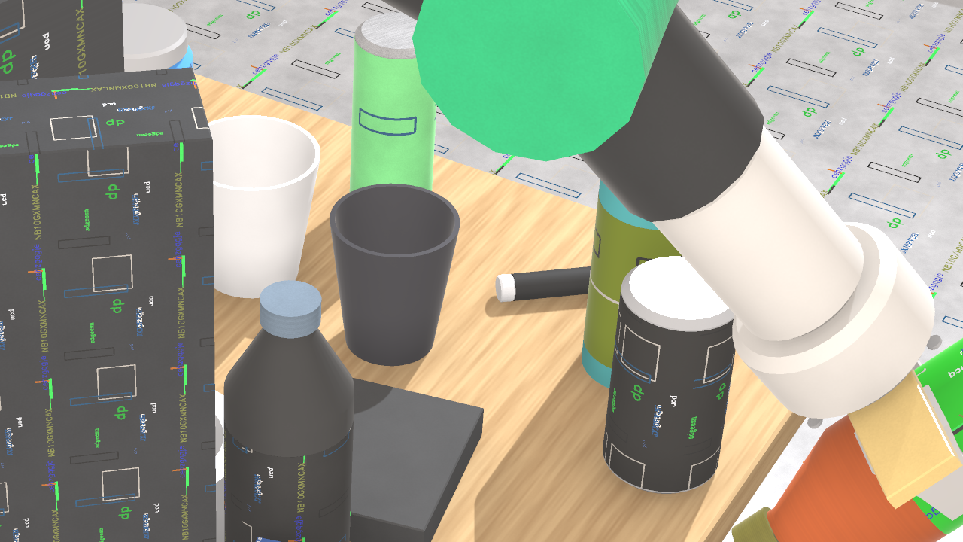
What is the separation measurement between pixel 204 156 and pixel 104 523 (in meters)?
0.204

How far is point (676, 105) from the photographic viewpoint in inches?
26.20

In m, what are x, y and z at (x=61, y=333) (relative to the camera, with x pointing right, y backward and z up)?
(-0.183, -1.036, -0.027)

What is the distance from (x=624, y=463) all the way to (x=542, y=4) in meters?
0.723

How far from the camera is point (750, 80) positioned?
10.134 ft

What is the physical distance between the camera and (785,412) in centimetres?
139.8

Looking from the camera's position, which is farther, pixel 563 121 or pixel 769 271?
pixel 769 271

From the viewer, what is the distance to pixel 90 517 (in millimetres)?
1101

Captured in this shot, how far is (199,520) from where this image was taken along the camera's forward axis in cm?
111.8

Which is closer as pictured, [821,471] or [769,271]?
[769,271]

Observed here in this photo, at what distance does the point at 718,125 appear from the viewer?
67.6 centimetres

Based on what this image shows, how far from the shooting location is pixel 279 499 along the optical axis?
1.189m

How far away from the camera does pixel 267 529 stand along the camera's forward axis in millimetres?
1202

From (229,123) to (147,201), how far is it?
0.457 meters

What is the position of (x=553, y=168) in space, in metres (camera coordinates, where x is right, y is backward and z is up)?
(0.087, -2.893, 0.125)

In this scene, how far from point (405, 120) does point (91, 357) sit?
464mm

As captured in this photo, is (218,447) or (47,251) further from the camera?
(218,447)

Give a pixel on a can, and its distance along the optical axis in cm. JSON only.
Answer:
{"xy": [390, 107], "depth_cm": 146.9}

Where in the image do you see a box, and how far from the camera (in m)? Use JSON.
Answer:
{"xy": [406, 461], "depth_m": 1.310}
